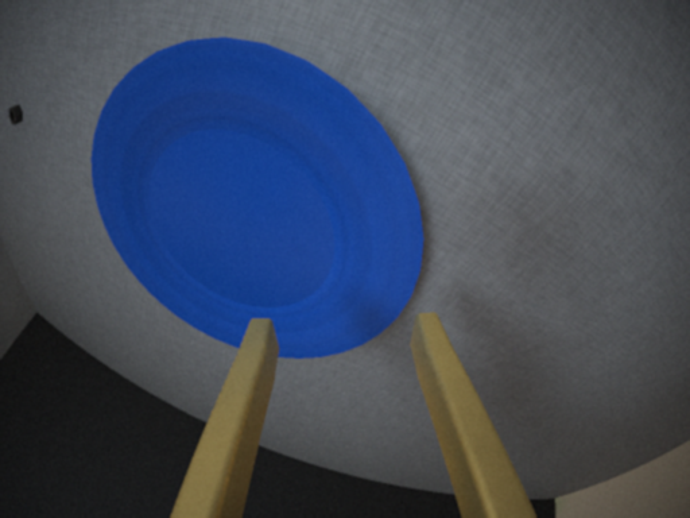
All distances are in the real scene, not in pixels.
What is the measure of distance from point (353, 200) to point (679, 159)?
0.733 feet

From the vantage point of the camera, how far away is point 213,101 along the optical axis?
0.154 meters

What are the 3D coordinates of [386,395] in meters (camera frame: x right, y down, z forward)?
(0.047, 0.155, 0.335)

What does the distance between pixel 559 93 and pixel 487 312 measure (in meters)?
0.164

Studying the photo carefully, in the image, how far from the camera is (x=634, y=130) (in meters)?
0.118

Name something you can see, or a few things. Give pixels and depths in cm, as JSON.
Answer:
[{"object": "plate", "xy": [256, 196], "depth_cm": 19.7}]

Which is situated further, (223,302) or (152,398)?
(152,398)

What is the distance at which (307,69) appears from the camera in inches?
5.13

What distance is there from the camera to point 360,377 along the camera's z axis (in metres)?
0.317

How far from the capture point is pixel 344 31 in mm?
129

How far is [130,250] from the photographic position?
24.5 cm

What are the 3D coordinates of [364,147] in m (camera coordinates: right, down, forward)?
(0.010, -0.056, 0.153)

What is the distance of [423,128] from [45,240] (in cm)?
49.3

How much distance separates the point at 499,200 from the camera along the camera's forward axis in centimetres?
17.0

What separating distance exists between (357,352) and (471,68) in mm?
248

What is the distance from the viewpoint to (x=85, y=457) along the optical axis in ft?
1.310

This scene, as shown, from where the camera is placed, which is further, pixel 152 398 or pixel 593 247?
pixel 152 398

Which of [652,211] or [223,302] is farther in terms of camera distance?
[223,302]
